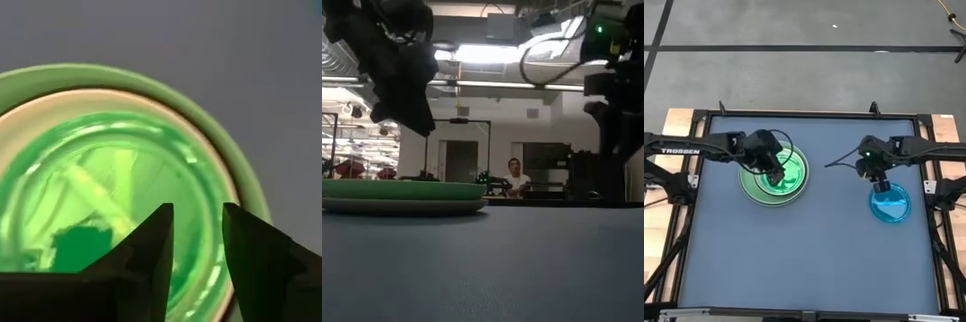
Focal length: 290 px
Q: My fingers vs the translucent green plate near (104, 193): how far apart, left to right? Measure in centimetres. No need to be exact. Number only. Positive means right.
A: -6
Q: Along the gripper's pointing direction, how far is the fingertip plane from the translucent green plate near (104, 193)? Measure in centimetres. No need to be exact. Number only.
A: 8
